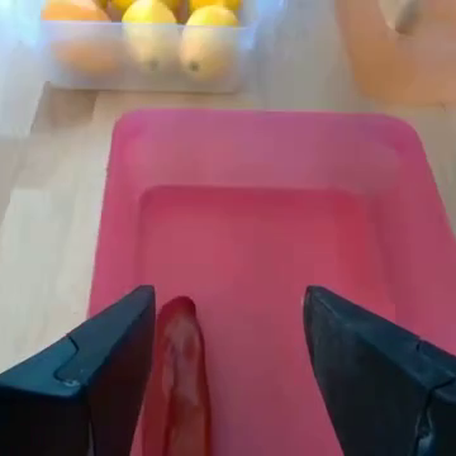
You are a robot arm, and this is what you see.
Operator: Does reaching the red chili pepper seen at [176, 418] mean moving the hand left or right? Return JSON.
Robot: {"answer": "left"}
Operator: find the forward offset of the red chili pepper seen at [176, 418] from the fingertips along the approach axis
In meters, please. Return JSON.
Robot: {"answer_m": 0.059}
